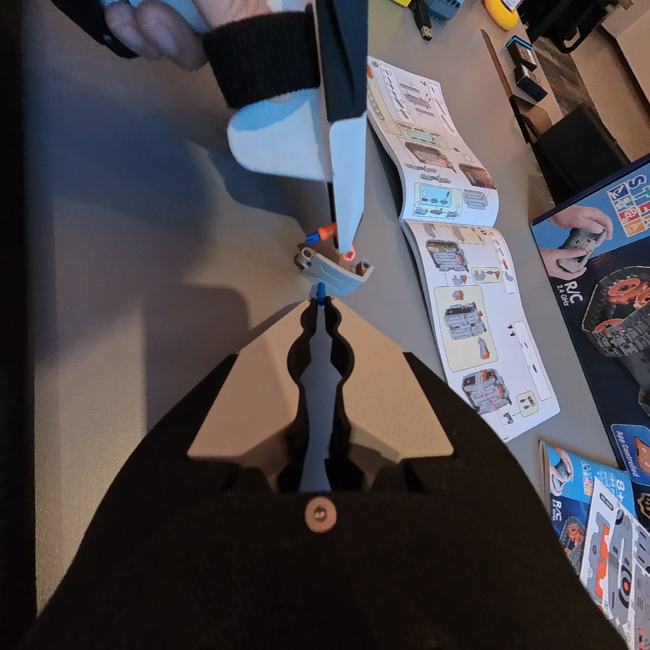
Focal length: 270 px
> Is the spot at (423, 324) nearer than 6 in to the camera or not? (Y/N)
N
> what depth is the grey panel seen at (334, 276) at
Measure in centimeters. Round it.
About 16 cm.
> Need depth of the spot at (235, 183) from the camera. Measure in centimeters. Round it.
17 cm from the camera.
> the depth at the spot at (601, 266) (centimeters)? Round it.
Maybe 26 cm.
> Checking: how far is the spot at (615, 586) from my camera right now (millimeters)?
Estimated at 211 mm.
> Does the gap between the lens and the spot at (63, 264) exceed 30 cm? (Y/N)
N
